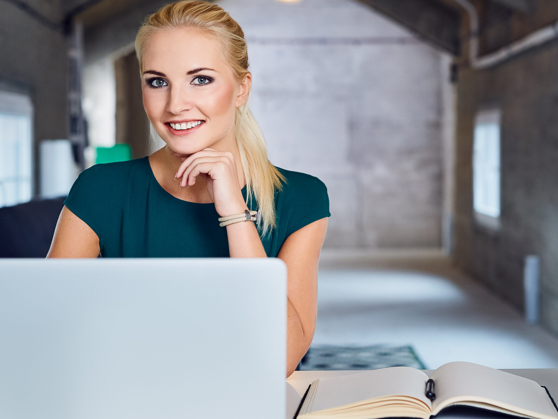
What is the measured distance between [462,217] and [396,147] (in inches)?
82.4

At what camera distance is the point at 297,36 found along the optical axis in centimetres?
920

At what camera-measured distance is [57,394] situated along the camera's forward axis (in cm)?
72

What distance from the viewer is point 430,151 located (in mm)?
9336

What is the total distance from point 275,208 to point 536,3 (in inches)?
174

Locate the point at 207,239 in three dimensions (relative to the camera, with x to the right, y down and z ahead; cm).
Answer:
(-16, 7, 143)

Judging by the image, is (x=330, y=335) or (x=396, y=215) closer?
(x=330, y=335)

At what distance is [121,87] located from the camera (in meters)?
8.40

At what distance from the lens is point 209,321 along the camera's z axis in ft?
2.30

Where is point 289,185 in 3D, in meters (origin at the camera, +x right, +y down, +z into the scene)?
(0.02, -0.06, 1.50)

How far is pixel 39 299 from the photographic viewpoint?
0.70 meters

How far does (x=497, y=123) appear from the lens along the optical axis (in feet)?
20.2

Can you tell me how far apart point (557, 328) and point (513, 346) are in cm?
51

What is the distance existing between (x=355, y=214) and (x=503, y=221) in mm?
3449

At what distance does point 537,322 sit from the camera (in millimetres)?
5041

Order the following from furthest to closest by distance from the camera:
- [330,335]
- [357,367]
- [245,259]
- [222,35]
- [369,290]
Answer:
1. [369,290]
2. [330,335]
3. [357,367]
4. [222,35]
5. [245,259]

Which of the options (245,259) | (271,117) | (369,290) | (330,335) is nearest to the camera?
(245,259)

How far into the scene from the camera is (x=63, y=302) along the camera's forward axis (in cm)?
70

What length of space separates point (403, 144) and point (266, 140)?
202 centimetres

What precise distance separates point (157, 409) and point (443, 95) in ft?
29.9

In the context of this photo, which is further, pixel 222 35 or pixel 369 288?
pixel 369 288

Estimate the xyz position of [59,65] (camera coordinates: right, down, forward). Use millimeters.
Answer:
(-2055, -1342, 5842)

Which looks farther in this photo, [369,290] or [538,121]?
[369,290]
